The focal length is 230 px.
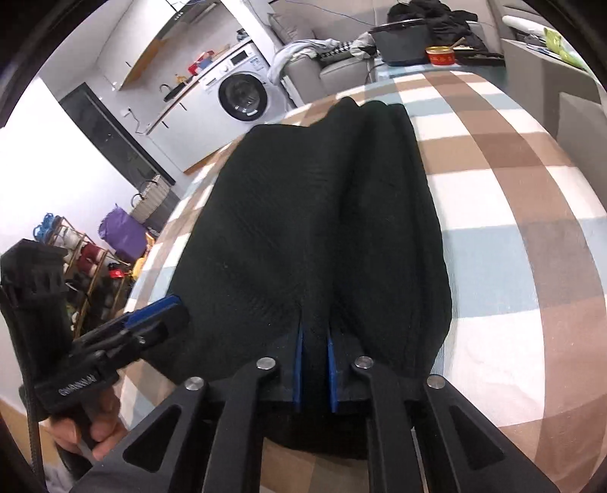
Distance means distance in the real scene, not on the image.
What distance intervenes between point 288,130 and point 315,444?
38.0cm

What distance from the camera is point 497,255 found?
0.125 m

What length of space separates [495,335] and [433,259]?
0.065 metres

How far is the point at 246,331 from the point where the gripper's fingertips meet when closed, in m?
0.068

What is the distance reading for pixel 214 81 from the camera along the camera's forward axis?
1363mm

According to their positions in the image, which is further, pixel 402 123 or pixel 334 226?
pixel 402 123

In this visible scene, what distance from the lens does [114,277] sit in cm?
79.7

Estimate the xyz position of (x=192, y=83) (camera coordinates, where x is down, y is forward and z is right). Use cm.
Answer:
(-162.7, 142.6, -109.4)

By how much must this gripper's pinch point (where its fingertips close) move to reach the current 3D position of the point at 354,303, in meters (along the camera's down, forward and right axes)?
(-0.013, 0.006, 0.023)

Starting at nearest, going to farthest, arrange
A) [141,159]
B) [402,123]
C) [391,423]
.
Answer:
[391,423] < [402,123] < [141,159]

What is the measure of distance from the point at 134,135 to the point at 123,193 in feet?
4.058

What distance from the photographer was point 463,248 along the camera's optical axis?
13.9 centimetres

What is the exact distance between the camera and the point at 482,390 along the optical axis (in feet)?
0.300

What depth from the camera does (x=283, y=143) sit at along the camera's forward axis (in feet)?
0.973

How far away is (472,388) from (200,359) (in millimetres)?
203

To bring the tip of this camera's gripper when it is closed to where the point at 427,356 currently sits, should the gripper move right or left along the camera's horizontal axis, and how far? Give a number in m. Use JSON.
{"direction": "right", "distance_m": 0.063}

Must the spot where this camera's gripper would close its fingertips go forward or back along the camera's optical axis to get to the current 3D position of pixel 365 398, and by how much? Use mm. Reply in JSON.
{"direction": "back", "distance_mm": 64}

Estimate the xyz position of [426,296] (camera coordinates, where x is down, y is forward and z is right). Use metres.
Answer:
(0.020, 0.129, 0.068)

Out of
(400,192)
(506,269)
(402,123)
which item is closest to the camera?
(506,269)

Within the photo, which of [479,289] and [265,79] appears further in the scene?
[265,79]

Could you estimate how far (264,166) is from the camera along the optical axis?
279 mm

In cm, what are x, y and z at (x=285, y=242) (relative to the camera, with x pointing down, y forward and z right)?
(-1.8, 19.3, -2.4)

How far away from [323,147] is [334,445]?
24.2cm

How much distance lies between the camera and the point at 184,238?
1.159ft

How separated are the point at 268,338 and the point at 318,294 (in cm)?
5.8

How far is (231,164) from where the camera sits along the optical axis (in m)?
0.317

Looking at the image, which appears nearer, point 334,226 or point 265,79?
point 334,226
